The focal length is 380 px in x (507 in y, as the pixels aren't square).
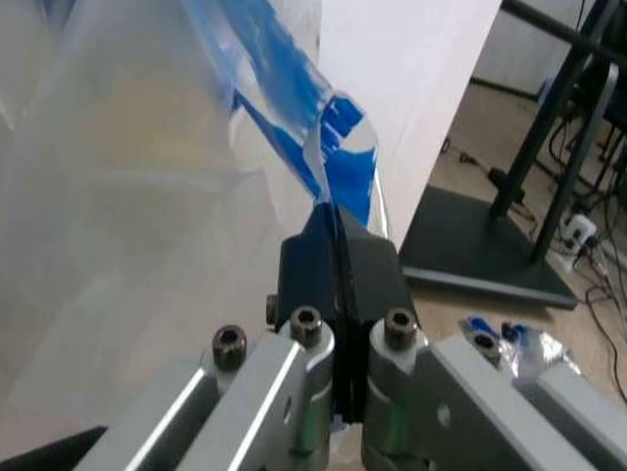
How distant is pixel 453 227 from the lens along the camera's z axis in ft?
4.24

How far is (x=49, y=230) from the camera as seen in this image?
298 mm

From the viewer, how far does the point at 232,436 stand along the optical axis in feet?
0.20

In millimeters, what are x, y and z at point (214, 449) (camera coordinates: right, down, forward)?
(-16, 26, 60)

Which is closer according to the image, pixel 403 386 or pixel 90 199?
pixel 403 386

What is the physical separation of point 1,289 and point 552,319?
1.42m

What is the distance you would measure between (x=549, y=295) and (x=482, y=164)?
3.429 ft

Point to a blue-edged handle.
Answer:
[279,71]

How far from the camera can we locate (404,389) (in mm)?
85

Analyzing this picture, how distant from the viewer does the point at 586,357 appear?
1182mm

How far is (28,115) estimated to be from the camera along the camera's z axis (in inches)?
10.33

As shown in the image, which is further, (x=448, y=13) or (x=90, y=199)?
(x=448, y=13)

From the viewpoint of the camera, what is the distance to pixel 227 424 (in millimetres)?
64

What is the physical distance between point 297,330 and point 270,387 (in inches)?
0.81

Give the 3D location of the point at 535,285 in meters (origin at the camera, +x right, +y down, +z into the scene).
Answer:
(0.697, 0.118, 1.213)

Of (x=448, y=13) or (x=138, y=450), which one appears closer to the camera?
(x=138, y=450)

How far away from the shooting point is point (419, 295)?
3.458 ft

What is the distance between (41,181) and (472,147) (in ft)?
7.63
